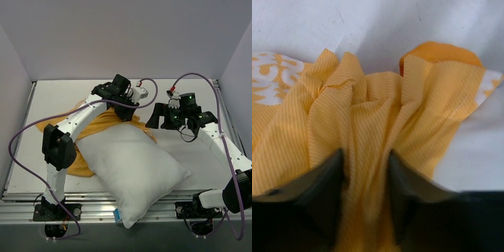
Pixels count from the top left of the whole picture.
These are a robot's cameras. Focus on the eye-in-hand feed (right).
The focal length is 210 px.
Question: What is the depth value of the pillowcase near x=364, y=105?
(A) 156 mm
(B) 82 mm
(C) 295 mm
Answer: A

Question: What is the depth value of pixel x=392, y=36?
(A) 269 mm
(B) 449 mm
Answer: A

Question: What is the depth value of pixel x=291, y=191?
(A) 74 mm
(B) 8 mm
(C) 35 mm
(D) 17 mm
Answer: A

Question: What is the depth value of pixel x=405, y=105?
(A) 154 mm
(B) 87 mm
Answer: A

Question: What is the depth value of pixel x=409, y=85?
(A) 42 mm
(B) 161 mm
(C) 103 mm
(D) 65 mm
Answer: B

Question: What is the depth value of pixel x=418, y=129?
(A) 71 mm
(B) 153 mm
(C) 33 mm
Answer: B

